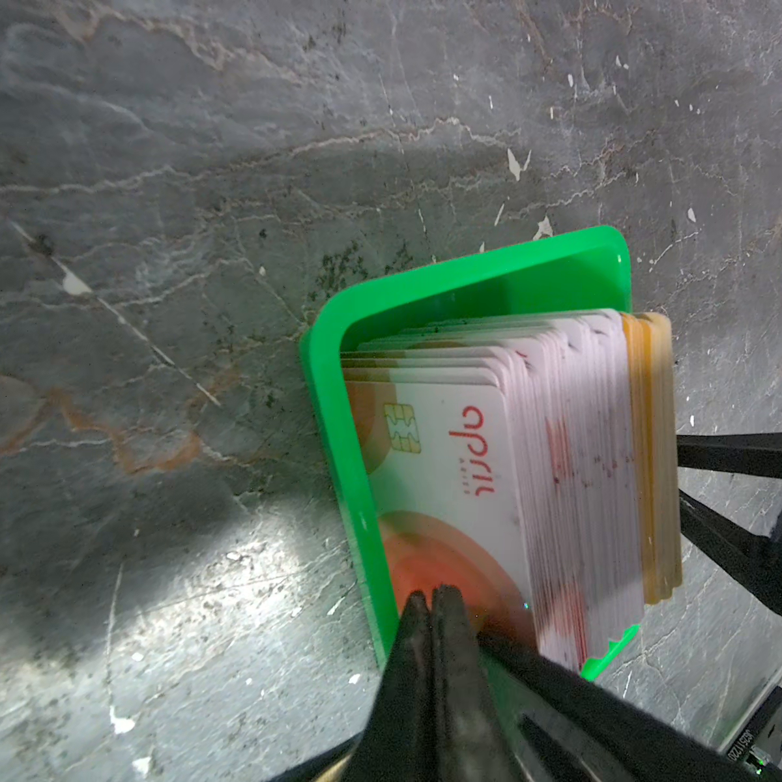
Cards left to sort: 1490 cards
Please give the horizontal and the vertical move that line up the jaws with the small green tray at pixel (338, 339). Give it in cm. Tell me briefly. Slide 1.6 cm left and 5.7 cm up.
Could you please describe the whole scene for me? A green plastic container packed with a stack of cards sits on a grey, marble-patterned surface with pale veins and scuffs. Most of the cards have white edges, while a group at one end is yellowish, and the front card is white with orange circular shapes and a chip. Dark gripper fingers reach in from the bottom and right edges of the photo.
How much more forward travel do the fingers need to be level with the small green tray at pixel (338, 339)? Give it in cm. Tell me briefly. 1.1 cm forward.
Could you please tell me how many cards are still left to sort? 1490 cards
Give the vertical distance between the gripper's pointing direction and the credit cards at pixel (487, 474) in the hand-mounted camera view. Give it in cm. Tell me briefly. Nudge it 2.9 cm up.
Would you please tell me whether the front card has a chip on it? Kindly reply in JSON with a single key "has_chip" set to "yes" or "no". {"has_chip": "yes"}
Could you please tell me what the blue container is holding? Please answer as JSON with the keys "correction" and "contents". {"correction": "The container is green, not blue.", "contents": "a stack of cards"}
